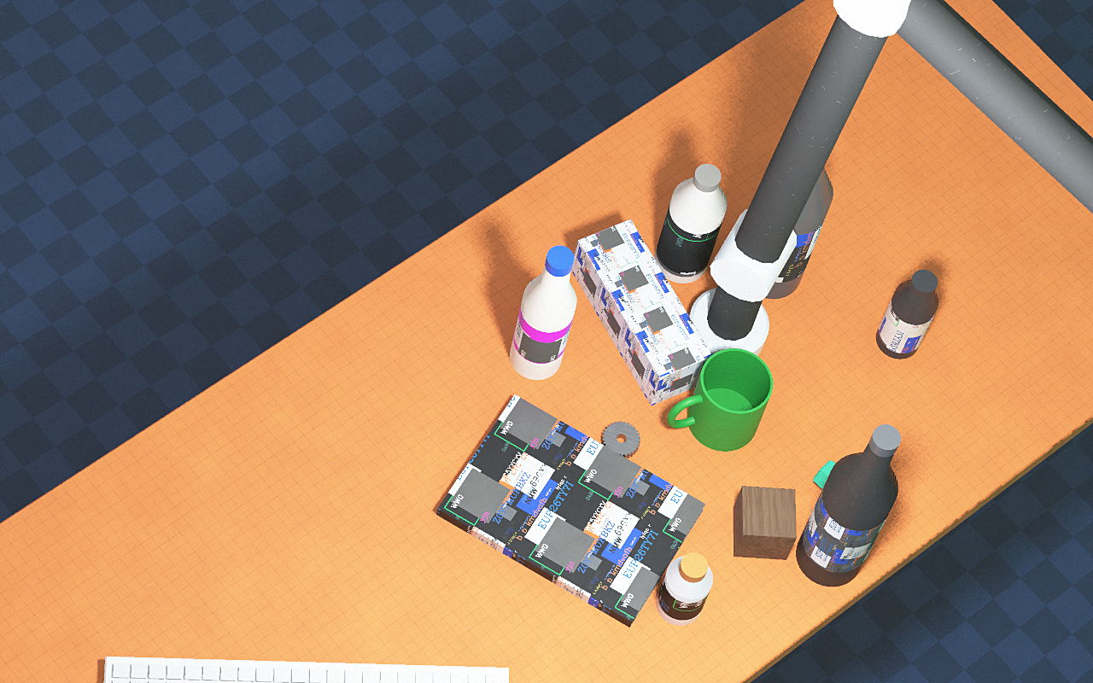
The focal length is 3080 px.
**Question:** What distance separates the book at pixel (x=571, y=510) from the camera in m? No need to be exact. Leave out the unit.
**Answer:** 3.4

**Question:** What depth does the camera see the mug at pixel (x=727, y=400) at in m? No need to be exact. Leave out the unit.
**Answer:** 3.5

**Question:** Depth estimate for the box at pixel (x=640, y=312), please. I need it in m. No need to be exact. Leave out the unit.
**Answer:** 3.5

**Question:** How far does the camera sit from the bottle at pixel (x=545, y=318) in m? No need to be exact. Leave out the unit.
**Answer:** 3.4

**Question:** Which is further off, pixel (x=193, y=584) or pixel (x=875, y=605)?
**Answer:** pixel (x=875, y=605)

**Question:** From where this photo was taken, how far away is pixel (x=996, y=98) in m? No need to be exact. Leave out the unit.
**Answer:** 2.9

